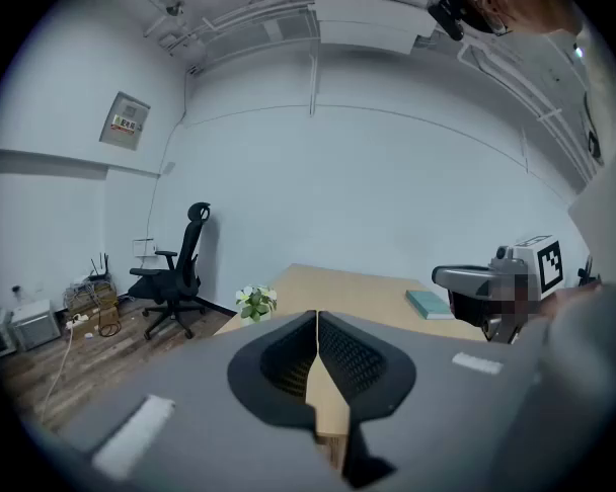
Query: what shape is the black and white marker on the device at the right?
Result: it's square.
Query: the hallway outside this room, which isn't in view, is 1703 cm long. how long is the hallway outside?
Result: the hallway is 1703 cm long.
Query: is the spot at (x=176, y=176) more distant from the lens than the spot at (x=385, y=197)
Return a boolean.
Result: true
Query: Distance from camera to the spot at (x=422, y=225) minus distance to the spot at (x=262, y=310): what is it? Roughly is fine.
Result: 61cm
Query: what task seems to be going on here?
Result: it's not clear, but someone seems to be working with hand-held grippers at a table.
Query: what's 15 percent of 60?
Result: it's 9
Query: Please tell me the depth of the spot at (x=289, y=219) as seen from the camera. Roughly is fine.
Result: 118cm
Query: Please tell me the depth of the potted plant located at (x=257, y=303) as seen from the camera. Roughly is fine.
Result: 39cm
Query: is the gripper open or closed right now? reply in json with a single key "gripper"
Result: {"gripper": "closed"}
